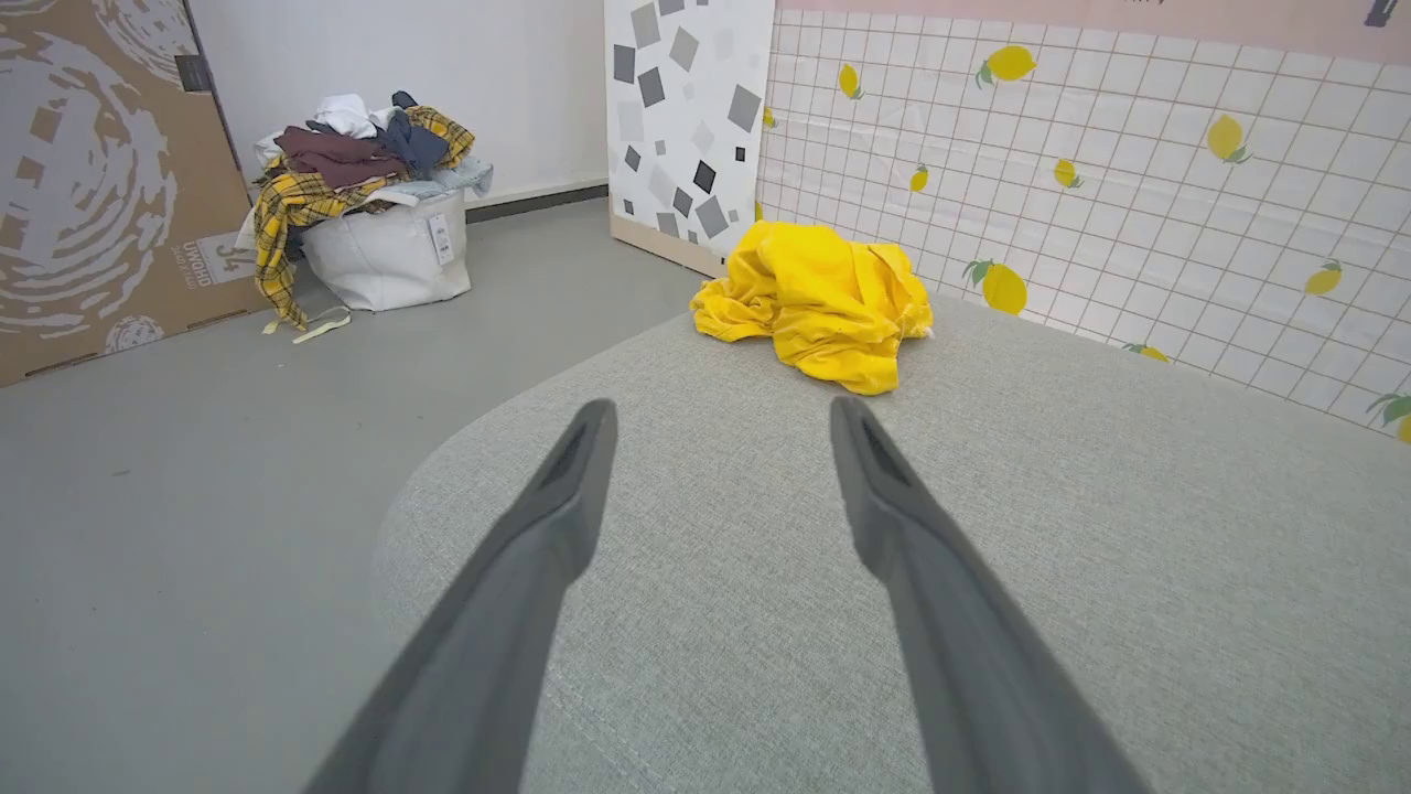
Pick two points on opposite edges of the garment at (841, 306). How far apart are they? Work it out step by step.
True size ≈ 16.7 cm
Opposite edges: (728, 260), (920, 338)
Size in the image = sqrt((920 - 728)^2 + (338 - 260)^2) = 207 px
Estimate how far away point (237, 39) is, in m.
1.155
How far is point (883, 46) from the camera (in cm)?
97.0
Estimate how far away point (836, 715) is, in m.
0.214
